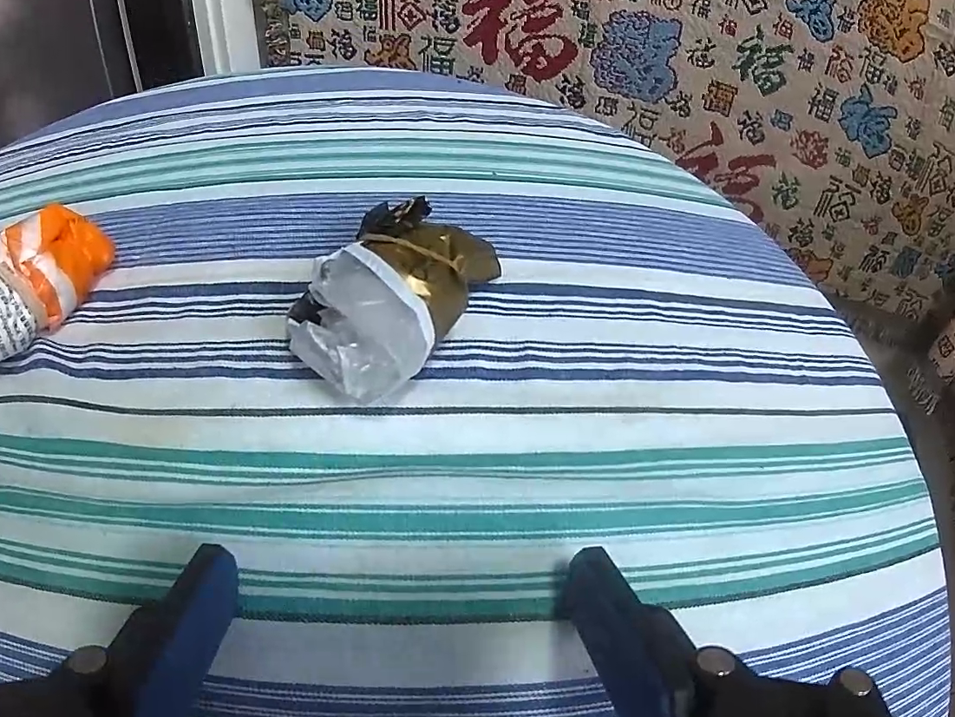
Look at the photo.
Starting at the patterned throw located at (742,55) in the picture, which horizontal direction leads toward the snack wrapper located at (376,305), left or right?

Left.

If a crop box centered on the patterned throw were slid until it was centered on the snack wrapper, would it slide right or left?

Left.

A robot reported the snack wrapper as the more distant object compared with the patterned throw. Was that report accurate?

No.

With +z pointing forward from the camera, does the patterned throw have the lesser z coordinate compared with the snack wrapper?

No.

